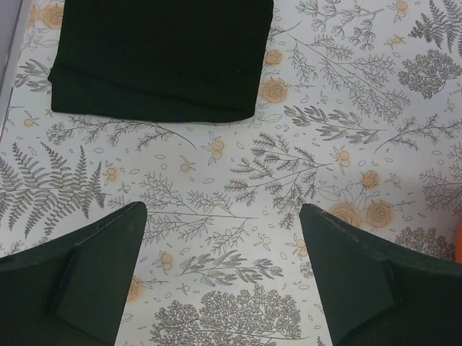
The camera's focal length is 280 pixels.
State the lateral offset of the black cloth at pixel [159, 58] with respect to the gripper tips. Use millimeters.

Roughly 69 millimeters left.

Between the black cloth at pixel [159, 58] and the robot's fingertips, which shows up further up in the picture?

The black cloth at pixel [159, 58] is further up in the picture.

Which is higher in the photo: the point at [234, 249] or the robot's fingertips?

The robot's fingertips are higher in the photo.

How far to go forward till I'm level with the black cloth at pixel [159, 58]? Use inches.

Roughly 7.9 inches.

